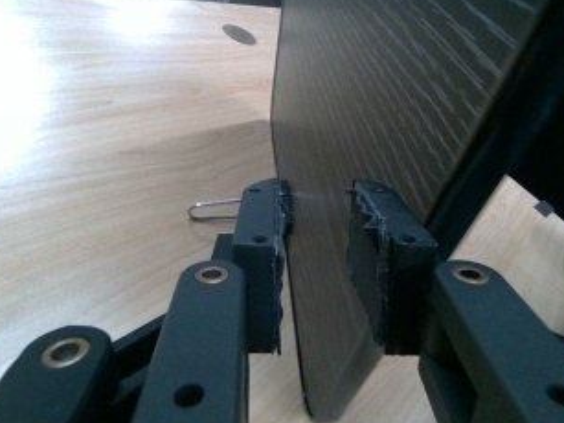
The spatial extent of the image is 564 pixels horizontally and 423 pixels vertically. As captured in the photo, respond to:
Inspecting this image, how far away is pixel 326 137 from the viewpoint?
7.88 inches

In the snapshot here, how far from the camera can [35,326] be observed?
190 mm

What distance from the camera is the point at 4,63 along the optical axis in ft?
0.98

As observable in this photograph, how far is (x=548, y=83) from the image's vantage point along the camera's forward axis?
6.3 centimetres

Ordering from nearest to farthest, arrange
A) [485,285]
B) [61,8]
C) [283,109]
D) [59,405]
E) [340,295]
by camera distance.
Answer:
[59,405] < [485,285] < [340,295] < [283,109] < [61,8]

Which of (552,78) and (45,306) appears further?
(45,306)

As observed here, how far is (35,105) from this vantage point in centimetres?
28.5

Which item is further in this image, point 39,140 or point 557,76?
point 39,140

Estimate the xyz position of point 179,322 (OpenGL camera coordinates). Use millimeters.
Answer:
(-16, -17, -61)

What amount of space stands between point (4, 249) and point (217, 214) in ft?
0.43

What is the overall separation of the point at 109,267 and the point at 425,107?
0.20 m

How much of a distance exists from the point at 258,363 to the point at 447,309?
0.592 feet

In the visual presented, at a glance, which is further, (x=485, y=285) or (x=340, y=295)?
(x=340, y=295)

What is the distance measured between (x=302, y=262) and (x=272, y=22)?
0.49 m

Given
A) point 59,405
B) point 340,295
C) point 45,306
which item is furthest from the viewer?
point 45,306

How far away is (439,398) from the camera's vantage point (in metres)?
0.07

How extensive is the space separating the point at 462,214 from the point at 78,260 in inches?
8.19

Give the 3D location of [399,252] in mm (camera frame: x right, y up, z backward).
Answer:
(23, -8, -77)

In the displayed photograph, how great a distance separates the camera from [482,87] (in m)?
0.07

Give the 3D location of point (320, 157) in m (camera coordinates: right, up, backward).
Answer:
(0.020, 0.028, -0.209)

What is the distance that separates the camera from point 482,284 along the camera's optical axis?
70mm

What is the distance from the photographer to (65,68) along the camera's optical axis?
1.068 feet
